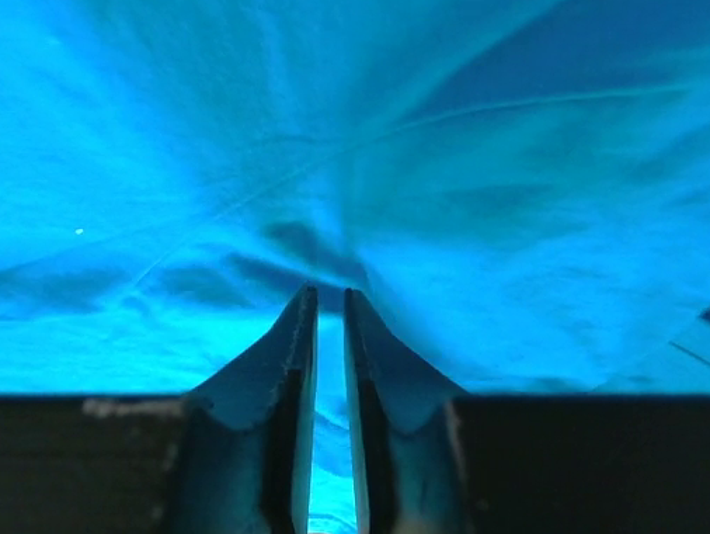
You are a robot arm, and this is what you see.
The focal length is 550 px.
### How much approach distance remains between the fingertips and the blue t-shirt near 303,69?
Something like 1.1cm.

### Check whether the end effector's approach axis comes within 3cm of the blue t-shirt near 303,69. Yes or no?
No

